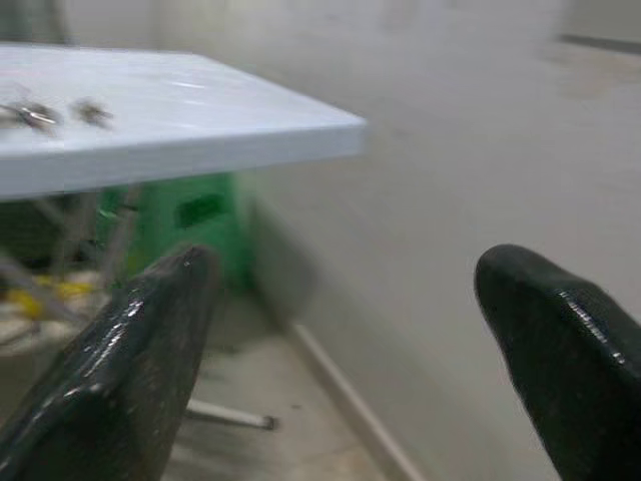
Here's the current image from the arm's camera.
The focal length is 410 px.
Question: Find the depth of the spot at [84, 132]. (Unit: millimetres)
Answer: 406 mm

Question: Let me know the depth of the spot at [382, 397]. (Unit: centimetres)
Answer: 84.3 cm

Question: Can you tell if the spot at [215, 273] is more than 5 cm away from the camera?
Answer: Yes

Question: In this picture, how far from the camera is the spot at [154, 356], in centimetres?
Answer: 6.5 cm

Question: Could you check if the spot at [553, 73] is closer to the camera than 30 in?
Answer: Yes

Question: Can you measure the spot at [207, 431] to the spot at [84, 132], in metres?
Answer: 0.733 m

